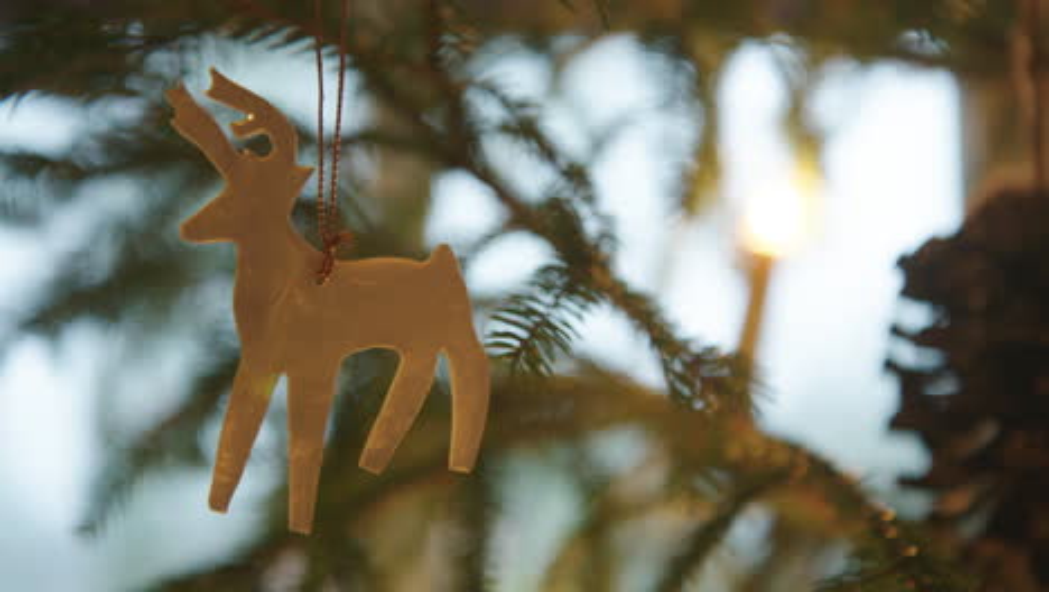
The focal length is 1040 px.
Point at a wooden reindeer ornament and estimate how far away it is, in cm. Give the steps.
Pixel: (319, 312)
Edges: (184, 88), (453, 469)
Apparent span = √((453 - 184)² + (469 - 88)²) = 466 px
True span ≈ 8.2 cm
Depth = focal length · true span / apparent span = 1040 · 8.2 / 466 = 18.3 cm
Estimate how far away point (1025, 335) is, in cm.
23.8
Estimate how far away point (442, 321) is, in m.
0.190
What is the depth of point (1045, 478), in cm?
23.9
